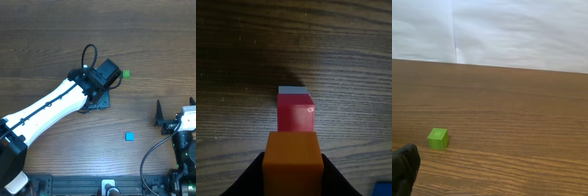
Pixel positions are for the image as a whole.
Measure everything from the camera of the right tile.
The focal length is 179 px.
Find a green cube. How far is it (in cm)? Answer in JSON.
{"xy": [438, 138], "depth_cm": 30.1}
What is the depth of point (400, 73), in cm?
56.5
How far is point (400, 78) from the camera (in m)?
0.537
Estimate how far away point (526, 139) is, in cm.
34.7
